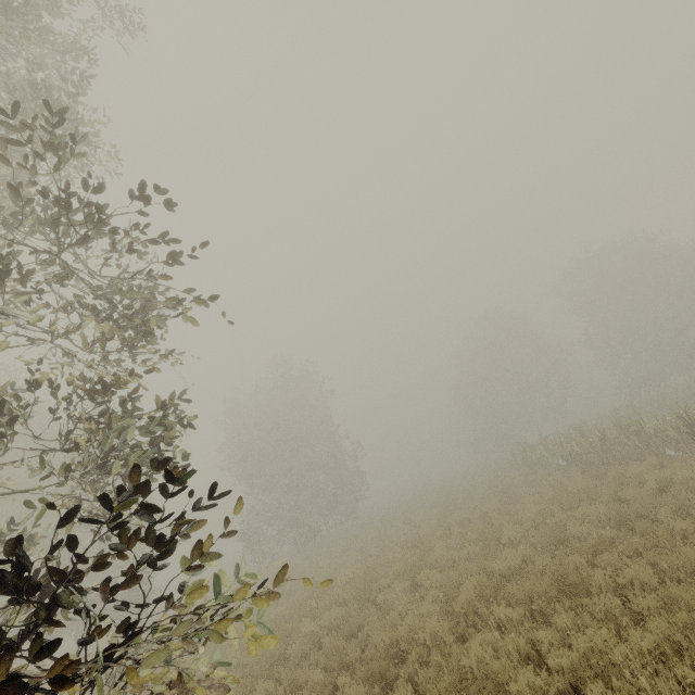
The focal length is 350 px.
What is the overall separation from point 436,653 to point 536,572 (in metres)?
3.29

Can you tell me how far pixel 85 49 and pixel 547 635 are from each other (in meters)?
12.9

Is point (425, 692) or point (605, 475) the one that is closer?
point (425, 692)

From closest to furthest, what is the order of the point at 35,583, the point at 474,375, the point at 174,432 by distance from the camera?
the point at 35,583 < the point at 174,432 < the point at 474,375

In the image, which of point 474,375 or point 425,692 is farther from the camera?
point 474,375

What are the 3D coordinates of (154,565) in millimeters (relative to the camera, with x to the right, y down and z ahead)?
(-1455, 1644, 2623)

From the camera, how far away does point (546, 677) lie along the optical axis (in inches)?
170

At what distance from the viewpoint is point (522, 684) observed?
14.1 ft

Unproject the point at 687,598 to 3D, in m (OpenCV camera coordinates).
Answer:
(4.40, 3.25, 4.50)

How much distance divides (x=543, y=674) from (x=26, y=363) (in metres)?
6.97

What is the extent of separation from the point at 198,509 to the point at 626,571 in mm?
6821

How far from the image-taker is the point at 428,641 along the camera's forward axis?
5980 millimetres

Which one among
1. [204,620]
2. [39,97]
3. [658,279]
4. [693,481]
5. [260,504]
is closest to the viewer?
[204,620]

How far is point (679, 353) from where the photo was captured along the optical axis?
113ft

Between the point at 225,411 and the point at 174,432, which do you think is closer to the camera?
the point at 174,432

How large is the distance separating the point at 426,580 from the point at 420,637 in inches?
121

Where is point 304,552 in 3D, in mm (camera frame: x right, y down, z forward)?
(-3186, 15205, 25812)

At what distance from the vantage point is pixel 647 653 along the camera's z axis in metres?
4.00
